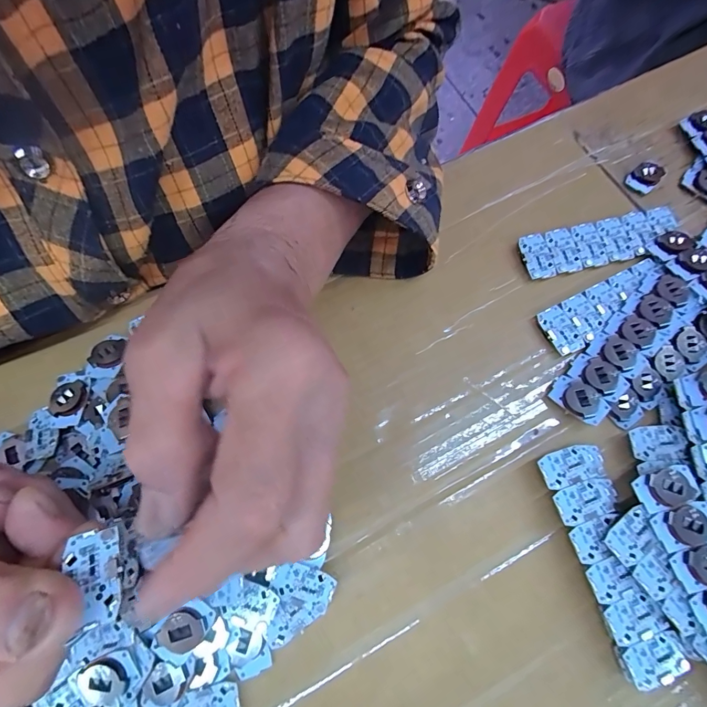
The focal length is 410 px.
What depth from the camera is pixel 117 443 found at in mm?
207

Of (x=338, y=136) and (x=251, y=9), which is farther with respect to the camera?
(x=338, y=136)

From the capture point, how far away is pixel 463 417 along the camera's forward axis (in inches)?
9.09

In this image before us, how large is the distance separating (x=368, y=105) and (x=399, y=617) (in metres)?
0.270

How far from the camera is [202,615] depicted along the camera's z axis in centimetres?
17.5

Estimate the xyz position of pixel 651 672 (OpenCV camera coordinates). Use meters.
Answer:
(0.135, 0.145, 0.180)

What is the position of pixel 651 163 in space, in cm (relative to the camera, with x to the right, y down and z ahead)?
(20.4, -12.9, 28.9)

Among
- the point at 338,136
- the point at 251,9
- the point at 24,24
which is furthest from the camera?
the point at 338,136

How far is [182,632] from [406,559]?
10.8 centimetres

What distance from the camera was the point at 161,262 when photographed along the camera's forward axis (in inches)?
9.24

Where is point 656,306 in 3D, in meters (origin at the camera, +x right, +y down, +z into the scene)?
(0.177, -0.027, 0.243)

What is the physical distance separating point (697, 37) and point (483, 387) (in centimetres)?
57.1

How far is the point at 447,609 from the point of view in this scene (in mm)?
197

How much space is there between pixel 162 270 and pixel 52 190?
63mm

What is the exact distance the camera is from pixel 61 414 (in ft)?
0.697

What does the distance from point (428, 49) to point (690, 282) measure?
0.212 m

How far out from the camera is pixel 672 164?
29.5cm

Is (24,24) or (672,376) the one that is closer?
(24,24)

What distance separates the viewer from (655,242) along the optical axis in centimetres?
26.5

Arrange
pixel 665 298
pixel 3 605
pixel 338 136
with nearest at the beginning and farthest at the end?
pixel 3 605 → pixel 338 136 → pixel 665 298

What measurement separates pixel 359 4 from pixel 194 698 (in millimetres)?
341

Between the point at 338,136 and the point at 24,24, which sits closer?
the point at 24,24

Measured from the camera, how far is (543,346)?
9.66 inches
